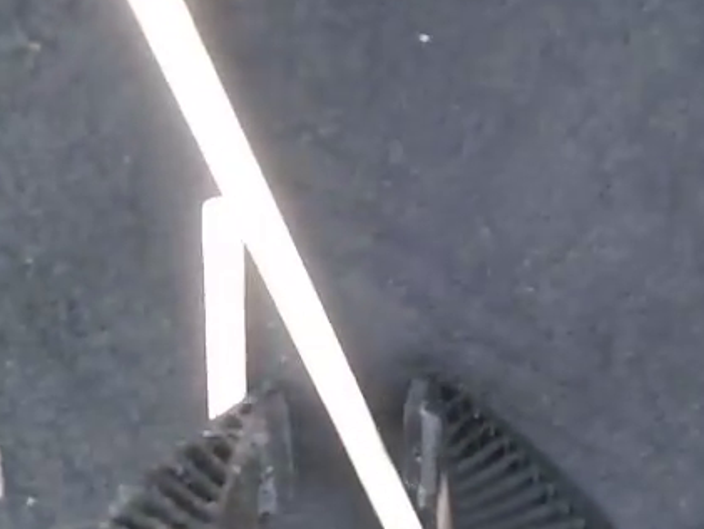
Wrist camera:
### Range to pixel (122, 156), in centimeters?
11.7 centimeters

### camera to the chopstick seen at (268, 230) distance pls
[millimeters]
123 millimeters

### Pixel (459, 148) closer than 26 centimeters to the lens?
yes

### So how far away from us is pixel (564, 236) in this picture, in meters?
0.127 meters

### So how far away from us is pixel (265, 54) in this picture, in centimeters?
11.4 centimeters

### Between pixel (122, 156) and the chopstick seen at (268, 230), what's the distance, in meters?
0.025 meters

